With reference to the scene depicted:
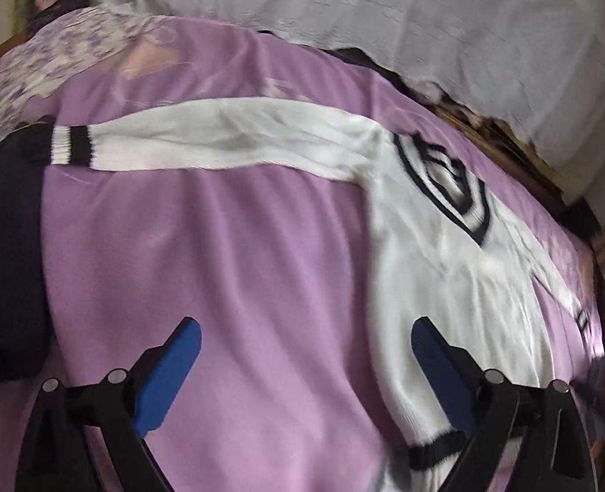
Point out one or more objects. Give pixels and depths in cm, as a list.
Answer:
- sweater (463,288): 24.8 cm

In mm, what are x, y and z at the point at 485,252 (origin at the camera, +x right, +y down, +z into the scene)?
(238, 8, 295)

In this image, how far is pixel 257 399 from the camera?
13.1cm

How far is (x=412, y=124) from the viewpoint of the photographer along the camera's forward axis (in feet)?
1.42

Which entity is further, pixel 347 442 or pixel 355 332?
pixel 355 332

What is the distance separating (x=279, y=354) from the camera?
0.15 metres

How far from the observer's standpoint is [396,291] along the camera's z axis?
213 mm

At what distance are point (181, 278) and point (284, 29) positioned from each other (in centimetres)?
66.1

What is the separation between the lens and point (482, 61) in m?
0.44

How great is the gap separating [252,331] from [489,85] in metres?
0.77

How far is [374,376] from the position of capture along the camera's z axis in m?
0.17

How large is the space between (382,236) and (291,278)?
0.11 m

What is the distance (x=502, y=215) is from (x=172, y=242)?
51.8cm

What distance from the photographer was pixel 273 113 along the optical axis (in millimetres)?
281

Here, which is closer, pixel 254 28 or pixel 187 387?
pixel 187 387

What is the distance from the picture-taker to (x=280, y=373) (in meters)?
0.14

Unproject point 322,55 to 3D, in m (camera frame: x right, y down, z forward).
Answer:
(0.041, -0.401, 0.466)

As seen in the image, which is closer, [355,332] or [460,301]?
[355,332]
